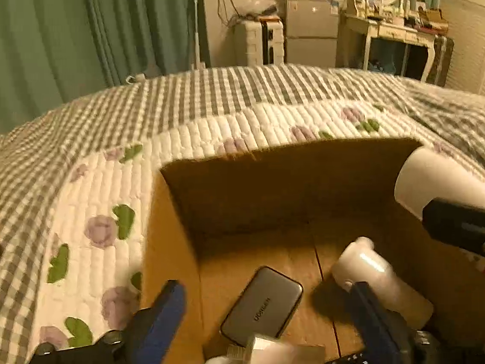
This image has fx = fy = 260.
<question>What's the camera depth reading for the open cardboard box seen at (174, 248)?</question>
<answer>18.5 cm</answer>
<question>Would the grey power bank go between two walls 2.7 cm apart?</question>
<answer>no</answer>
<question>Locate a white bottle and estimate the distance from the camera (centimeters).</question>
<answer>(367, 271), 20.1 cm</answer>
